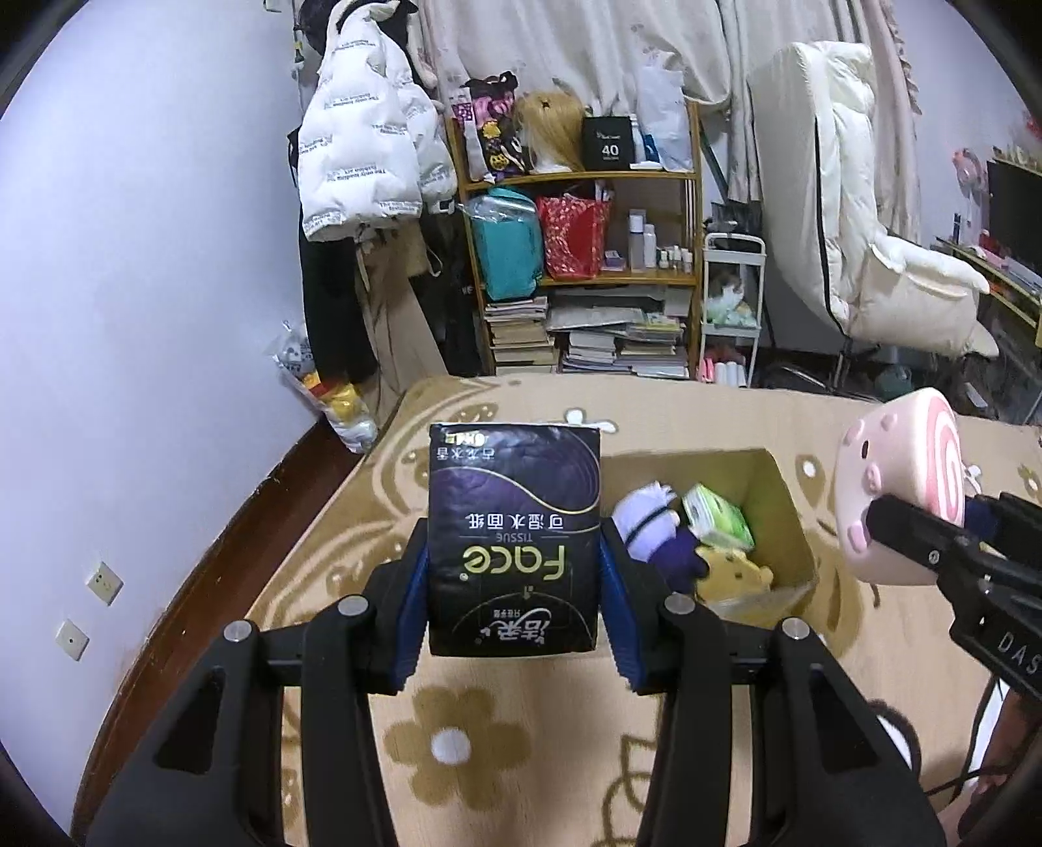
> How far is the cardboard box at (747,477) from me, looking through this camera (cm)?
The depth is 34.2 cm.
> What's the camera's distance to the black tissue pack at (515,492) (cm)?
It's 9.1 cm away.
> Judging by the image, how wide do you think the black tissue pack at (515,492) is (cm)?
roughly 4.1 cm
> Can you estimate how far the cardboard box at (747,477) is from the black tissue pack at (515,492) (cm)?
It comes to 33.9 cm.
